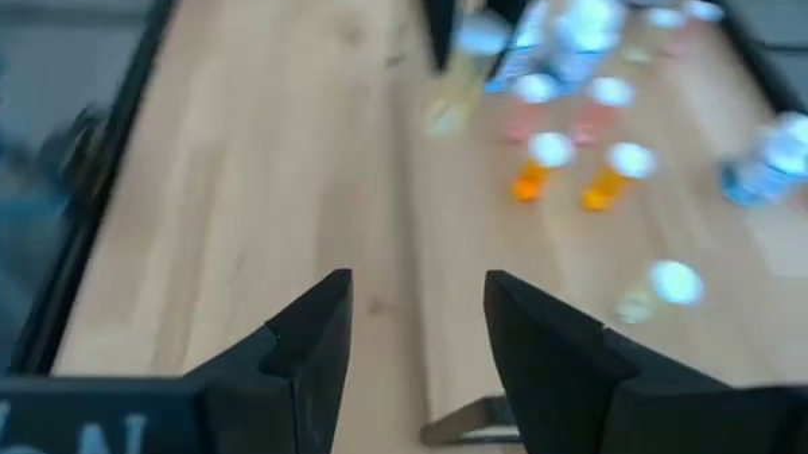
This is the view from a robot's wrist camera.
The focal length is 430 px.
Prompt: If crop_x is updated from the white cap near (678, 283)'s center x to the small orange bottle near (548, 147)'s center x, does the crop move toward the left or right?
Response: left

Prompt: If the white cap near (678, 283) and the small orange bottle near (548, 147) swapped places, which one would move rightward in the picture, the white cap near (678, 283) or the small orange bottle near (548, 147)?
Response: the small orange bottle

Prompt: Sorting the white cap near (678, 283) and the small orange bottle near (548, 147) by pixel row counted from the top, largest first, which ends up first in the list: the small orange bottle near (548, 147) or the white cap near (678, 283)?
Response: the white cap

